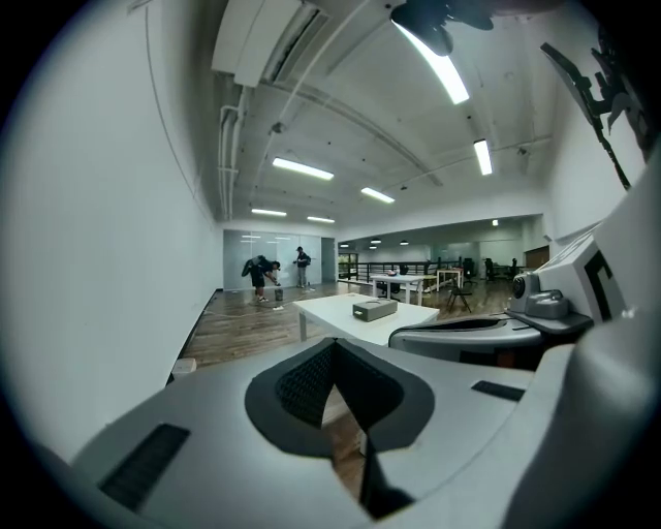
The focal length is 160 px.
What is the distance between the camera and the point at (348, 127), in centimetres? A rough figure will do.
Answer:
240 cm from the camera.
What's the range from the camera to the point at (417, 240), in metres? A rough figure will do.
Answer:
Approximately 5.74 m.
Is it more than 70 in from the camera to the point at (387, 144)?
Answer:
yes
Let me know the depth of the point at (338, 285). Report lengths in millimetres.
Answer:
I'd say 6228 mm.
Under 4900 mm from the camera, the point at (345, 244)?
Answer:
no
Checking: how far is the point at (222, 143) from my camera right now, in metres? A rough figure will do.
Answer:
Roughly 1.54 m.
